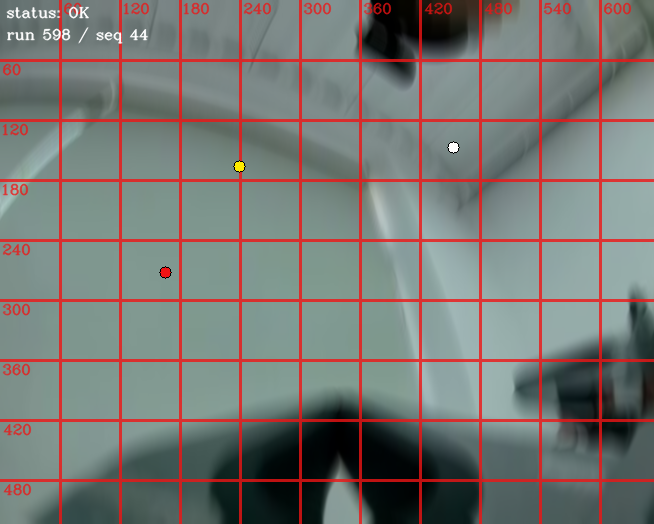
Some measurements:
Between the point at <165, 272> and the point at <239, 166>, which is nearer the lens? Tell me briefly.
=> The point at <165, 272>, by the look of it.
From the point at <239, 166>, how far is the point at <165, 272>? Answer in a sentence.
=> They're about 0.625 metres apart.
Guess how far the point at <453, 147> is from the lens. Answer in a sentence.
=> I'd say 1.632 metres.
